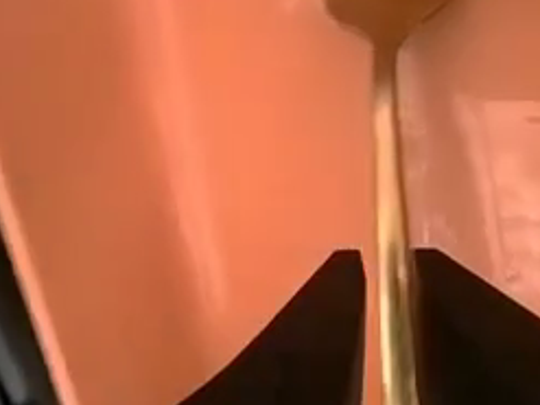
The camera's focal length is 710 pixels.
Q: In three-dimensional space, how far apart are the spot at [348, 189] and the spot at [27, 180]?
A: about 2.8 inches
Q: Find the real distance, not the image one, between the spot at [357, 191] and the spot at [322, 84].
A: about 1.1 inches
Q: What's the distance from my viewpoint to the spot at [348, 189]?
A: about 6.6 inches
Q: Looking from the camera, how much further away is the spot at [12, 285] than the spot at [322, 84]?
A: about 2.2 inches
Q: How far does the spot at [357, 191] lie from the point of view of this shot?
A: about 6.6 inches
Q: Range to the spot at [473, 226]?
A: about 6.4 inches
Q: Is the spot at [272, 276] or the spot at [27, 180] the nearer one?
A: the spot at [27, 180]
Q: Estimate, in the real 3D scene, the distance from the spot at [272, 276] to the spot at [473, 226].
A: about 2.2 inches
